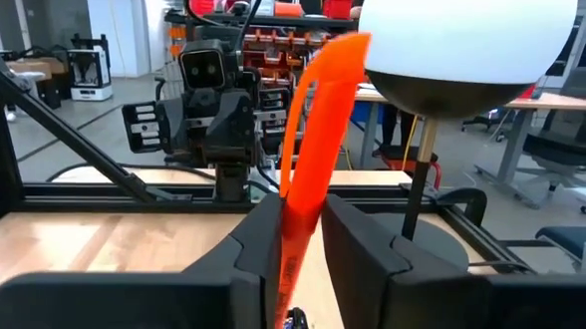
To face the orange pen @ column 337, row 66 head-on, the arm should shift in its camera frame up.
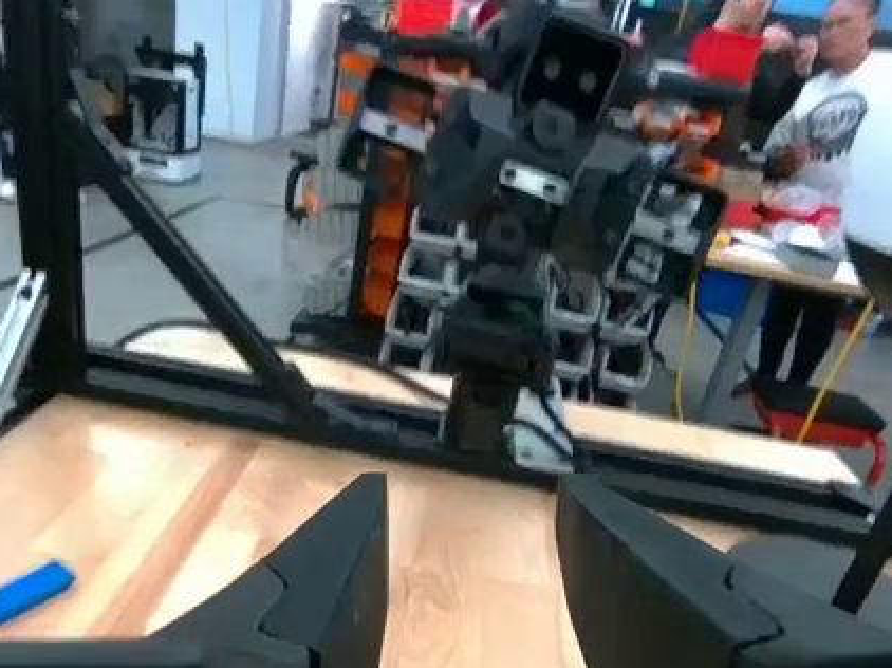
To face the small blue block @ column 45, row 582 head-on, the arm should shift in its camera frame down.
